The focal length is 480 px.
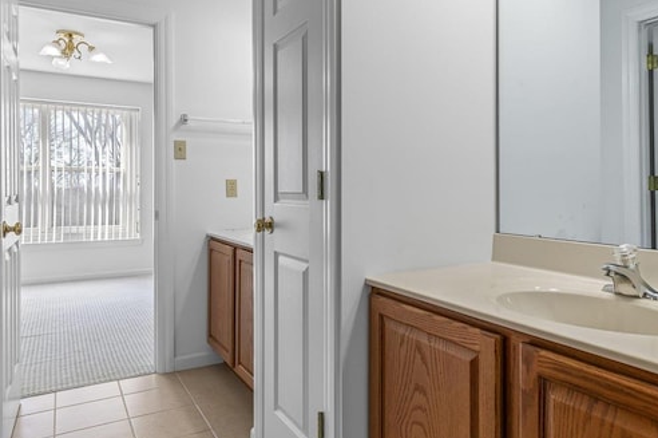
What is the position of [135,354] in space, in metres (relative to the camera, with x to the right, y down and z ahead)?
(-1.24, 0.87, 3.17)

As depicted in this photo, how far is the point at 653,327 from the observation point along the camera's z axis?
1062 mm

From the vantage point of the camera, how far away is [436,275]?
141 cm

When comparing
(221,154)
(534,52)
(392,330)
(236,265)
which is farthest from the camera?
(221,154)

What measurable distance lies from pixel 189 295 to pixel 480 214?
194 cm

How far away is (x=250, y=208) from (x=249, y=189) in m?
0.12

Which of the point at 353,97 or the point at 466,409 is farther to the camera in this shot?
the point at 353,97

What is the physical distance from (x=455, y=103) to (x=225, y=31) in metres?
1.98

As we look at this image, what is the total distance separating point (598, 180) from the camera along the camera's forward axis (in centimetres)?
144

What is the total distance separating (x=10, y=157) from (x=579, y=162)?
2277mm

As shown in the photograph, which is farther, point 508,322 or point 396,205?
point 396,205

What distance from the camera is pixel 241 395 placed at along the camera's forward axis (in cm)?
253

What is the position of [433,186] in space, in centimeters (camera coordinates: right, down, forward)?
(34, -10, 152)

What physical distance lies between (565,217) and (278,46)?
1.15 metres

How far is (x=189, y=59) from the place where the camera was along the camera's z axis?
2.88m

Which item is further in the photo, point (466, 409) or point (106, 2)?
point (106, 2)

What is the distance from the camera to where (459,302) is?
42.9 inches

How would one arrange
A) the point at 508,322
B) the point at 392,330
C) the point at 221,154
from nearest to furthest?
the point at 508,322 < the point at 392,330 < the point at 221,154

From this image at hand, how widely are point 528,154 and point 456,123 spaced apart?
289mm

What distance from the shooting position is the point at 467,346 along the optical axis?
105cm

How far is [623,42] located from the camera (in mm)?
1368

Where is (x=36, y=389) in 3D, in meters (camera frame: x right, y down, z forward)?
(-1.57, 0.91, 2.67)

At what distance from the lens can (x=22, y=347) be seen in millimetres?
3307
